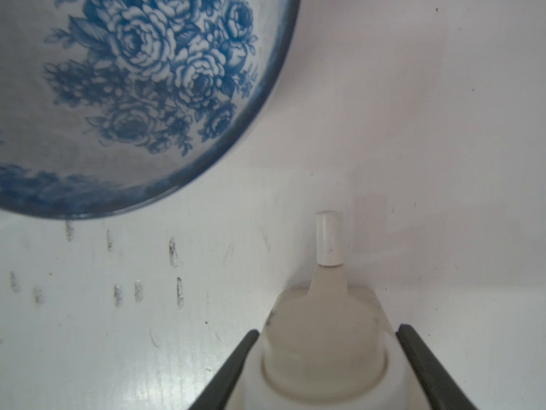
up or down, gripper frame, gripper line to the blue-flowered bowl at (112, 86), how far
[cm] A rough figure will do. Just the number. Count down as positive.
-8
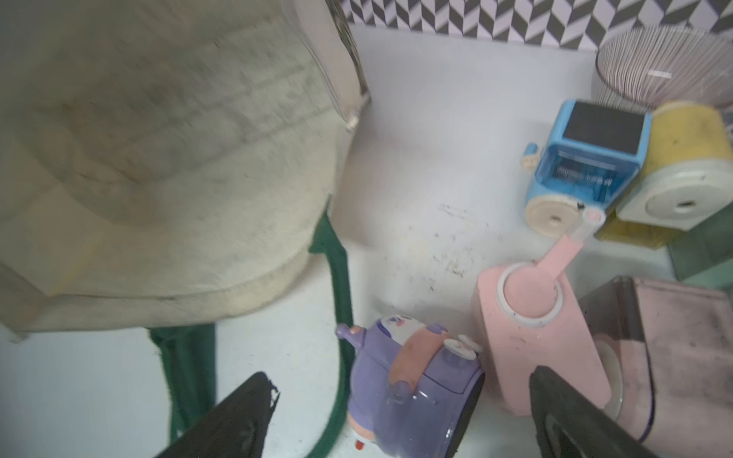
up or down, gripper frame, gripper line to the striped bowl at (658, 67), how far
[cm] A rough figure will do. Just the number. Positive means down.
-11
